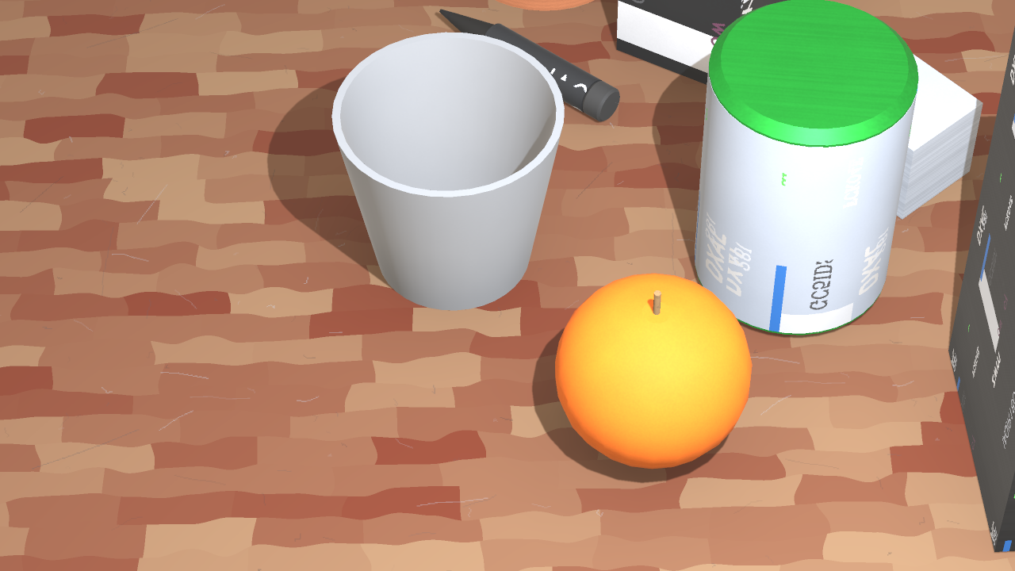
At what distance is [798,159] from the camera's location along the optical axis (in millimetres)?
827

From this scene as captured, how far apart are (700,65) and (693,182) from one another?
0.190ft

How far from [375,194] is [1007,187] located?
225 millimetres

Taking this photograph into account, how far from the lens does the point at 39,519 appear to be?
85.0 cm

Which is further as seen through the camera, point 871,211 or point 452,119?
point 452,119

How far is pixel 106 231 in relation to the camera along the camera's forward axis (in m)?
0.94

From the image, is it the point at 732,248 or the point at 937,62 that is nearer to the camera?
the point at 732,248

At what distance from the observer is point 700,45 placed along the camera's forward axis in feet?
3.20

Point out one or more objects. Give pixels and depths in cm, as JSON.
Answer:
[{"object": "marker", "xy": [564, 72], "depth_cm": 97.6}]

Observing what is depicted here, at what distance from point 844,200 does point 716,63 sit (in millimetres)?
66

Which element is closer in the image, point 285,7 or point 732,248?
point 732,248

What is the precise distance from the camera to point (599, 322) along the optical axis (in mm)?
830

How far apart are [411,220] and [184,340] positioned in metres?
0.11

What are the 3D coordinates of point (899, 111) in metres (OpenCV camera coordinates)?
(0.136, -0.060, 0.829)

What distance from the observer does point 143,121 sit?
980 millimetres

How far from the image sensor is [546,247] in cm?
93.3

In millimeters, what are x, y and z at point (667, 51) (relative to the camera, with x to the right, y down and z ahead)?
(66, -97, 989)

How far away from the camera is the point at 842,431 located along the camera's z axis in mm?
872
